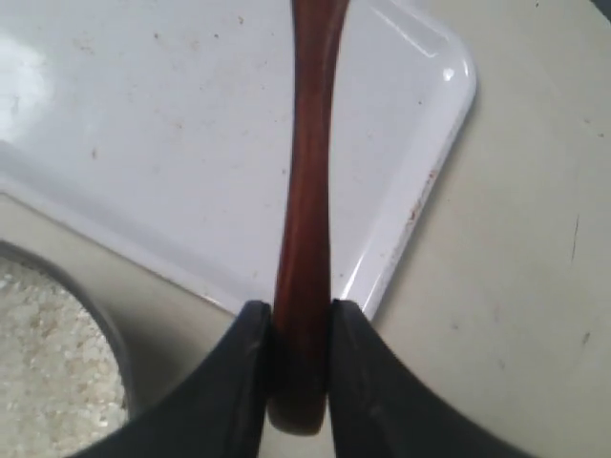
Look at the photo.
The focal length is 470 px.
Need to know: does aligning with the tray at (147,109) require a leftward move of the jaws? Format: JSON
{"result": true}
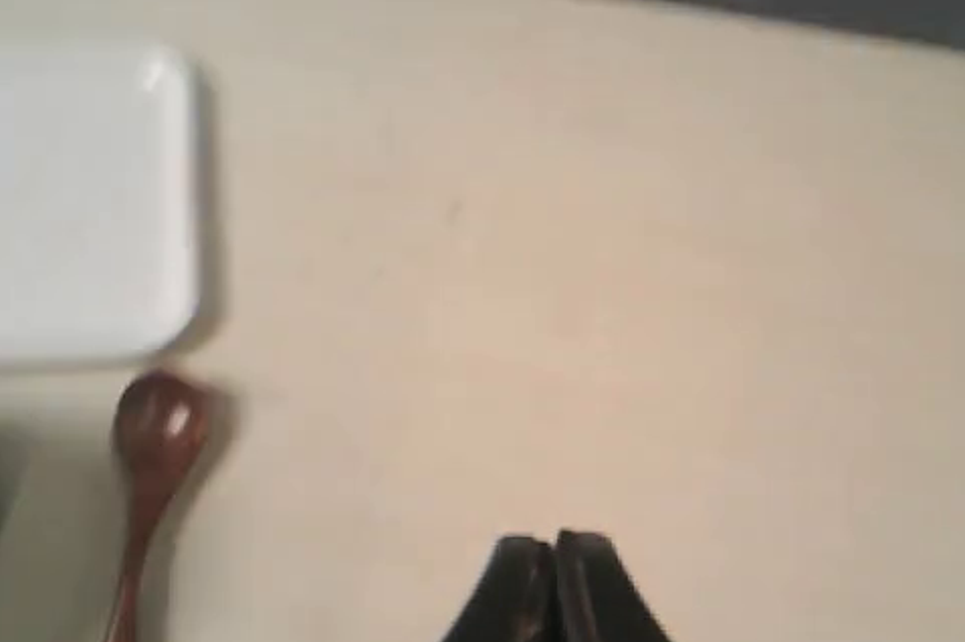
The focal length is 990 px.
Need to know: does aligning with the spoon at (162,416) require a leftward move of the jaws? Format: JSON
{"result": true}
